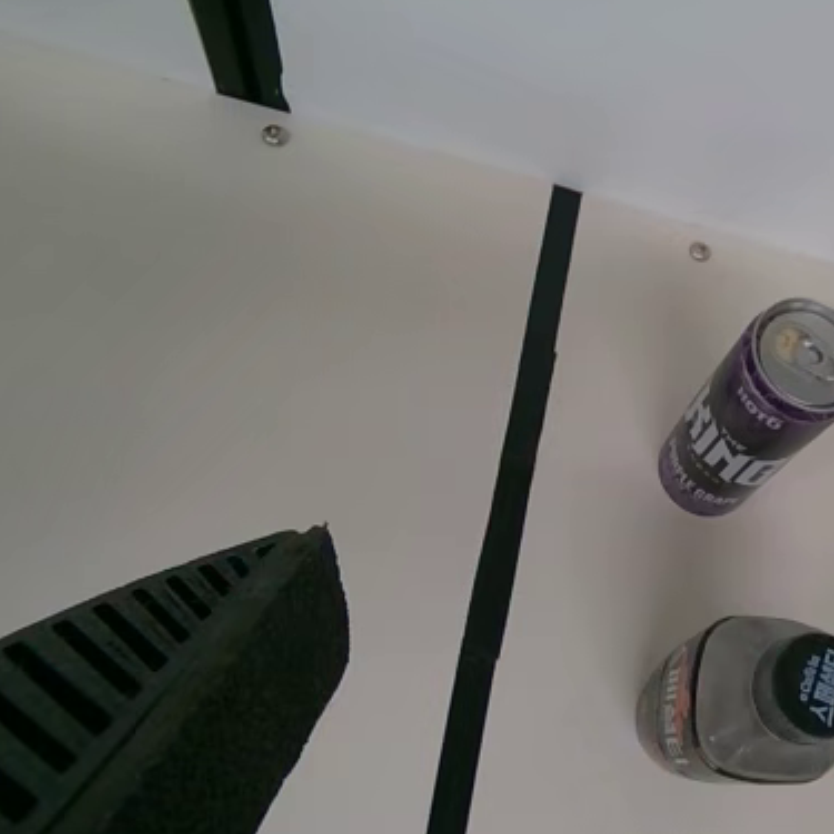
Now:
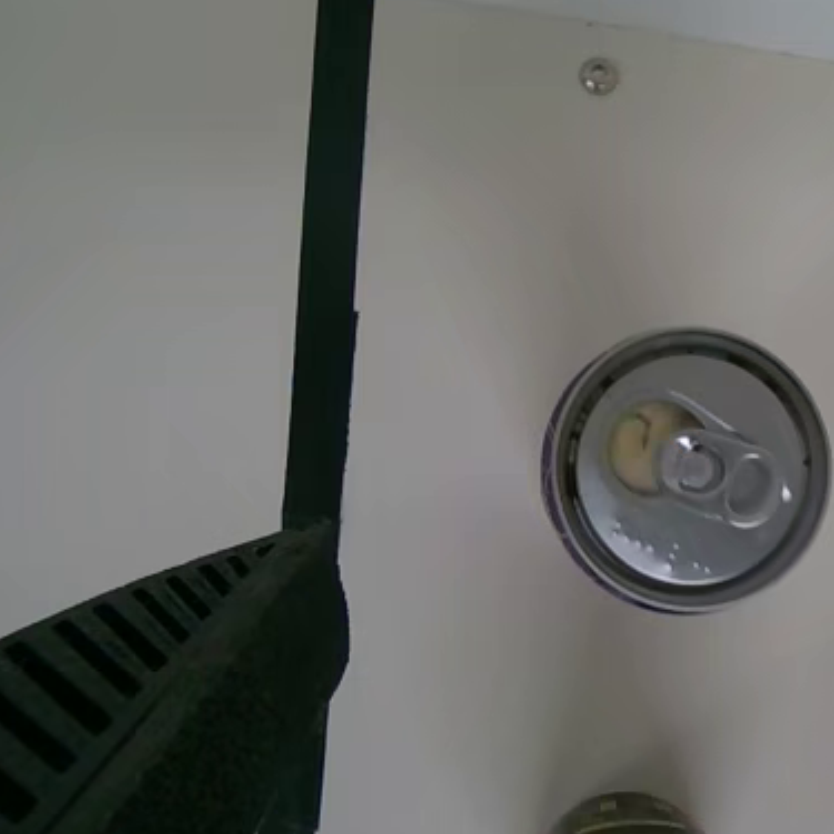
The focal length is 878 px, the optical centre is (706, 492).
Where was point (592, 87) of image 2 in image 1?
[696, 257]
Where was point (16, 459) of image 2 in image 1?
[350, 408]
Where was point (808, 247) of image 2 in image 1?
hidden
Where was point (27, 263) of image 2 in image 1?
[374, 305]
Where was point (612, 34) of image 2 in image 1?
[707, 234]
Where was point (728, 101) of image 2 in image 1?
[769, 275]
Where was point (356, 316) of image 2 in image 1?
[555, 356]
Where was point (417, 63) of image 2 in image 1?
[600, 234]
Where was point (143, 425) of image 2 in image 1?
[426, 400]
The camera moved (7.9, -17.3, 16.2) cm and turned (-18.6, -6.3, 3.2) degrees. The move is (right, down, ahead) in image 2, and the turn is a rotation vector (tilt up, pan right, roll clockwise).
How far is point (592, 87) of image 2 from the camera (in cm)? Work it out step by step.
In image 1: (696, 257)
Lens distortion: small
Without the rotation = (696, 257) rotated by (18.6, 6.3, -3.2) degrees = (776, -95)
Parallax in x = 776 - 592 = 184 px
Pixels from centre = 776 - 706 = 70 px
Depth = (focal length * move right - pixels from centre * move ahead) / parallax = (878 * 7.9 - 70 * 16.2) / 184 = (6936.2 - 1134) / 184 = 5802.2 / 184 = 31.5 cm
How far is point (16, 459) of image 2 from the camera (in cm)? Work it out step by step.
In image 1: (350, 408)
Lens distortion: too large to triangulate
Depth ~ 28.1 cm
